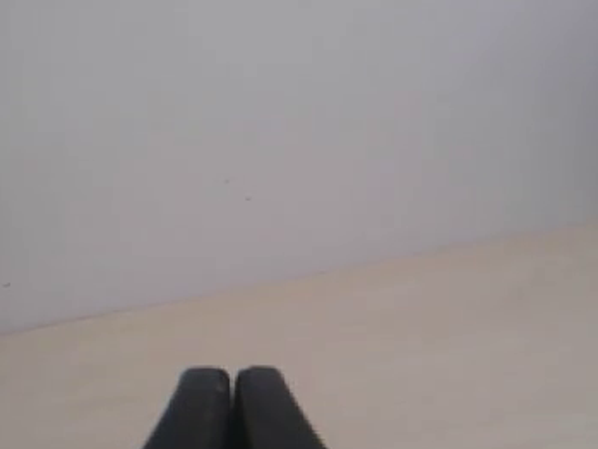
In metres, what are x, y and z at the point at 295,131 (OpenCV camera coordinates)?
(-0.003, -0.076, 0.685)

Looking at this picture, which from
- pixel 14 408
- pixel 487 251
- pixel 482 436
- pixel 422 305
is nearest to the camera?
pixel 482 436

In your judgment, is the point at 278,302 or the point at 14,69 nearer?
the point at 14,69

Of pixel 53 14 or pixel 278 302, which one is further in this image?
pixel 278 302

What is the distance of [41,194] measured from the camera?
668 mm

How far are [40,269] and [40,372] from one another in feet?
0.302

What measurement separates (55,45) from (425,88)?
0.294 meters

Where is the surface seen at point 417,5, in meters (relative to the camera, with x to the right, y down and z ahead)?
(0.091, -0.169, 0.660)

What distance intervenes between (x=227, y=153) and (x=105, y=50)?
0.418ft

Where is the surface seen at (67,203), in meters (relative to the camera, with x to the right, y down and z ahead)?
(-0.188, -0.017, 0.675)

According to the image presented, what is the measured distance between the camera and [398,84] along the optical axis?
684 millimetres

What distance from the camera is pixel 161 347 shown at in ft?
2.171

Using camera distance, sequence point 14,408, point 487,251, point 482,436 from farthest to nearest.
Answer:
point 487,251, point 14,408, point 482,436

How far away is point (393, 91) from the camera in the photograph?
686 mm

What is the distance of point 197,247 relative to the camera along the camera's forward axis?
713 millimetres

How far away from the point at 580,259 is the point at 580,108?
124 mm

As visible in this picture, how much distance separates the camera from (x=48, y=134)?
65.0 centimetres

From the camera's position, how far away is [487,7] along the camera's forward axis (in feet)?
2.200

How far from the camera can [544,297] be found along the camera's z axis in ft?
2.185

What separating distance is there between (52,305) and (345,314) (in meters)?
0.249

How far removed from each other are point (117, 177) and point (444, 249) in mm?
294

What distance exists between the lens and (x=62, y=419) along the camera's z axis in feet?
1.907

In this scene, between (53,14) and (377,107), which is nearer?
(53,14)
